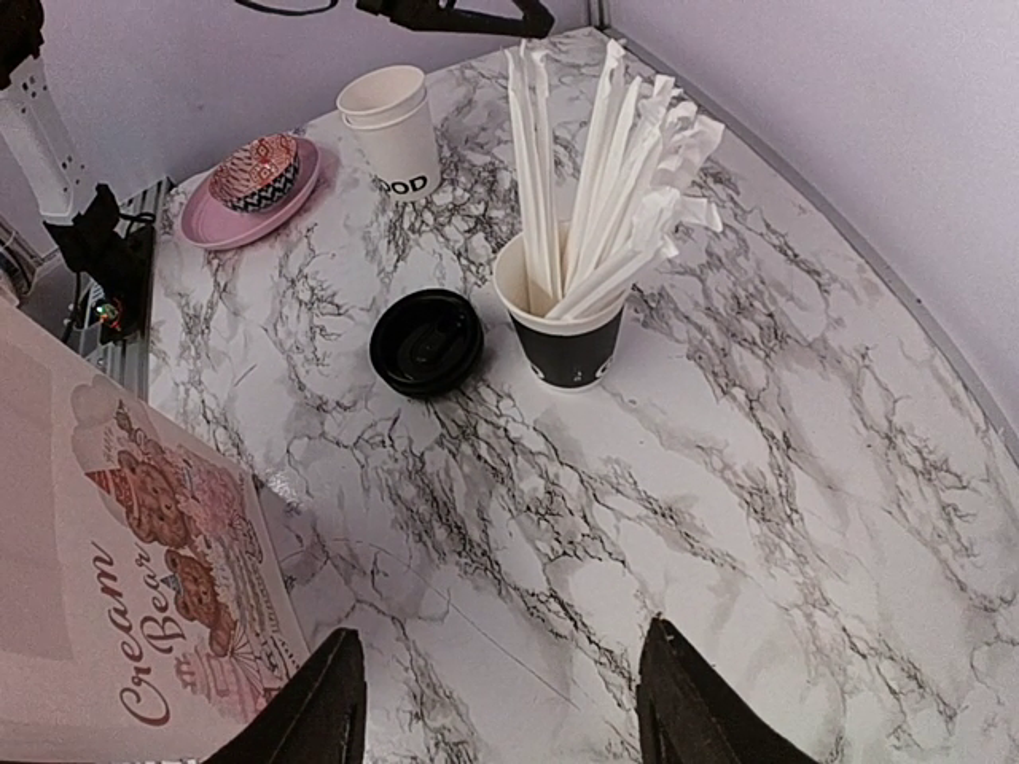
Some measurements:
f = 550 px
Q1. If the cup at (384, 107) stays put, which way does the pink plate at (210, 226) go to reach it, right or left?
(1) left
(2) right
A1. 2

Q2. In the camera view, which way is the black lid at (430, 338) from the pink plate at (210, 226): left or right?
(1) left
(2) right
A2. 2

Q3. In this photo, would you say the cup at (384, 107) is down or up from the pink plate at (210, 226)?
(1) down
(2) up
A3. 2

Q4. To get to the cup at (384, 107), what vertical direction in the photo does the black lid at (430, 338) need to move in?
(1) down
(2) up
A4. 2

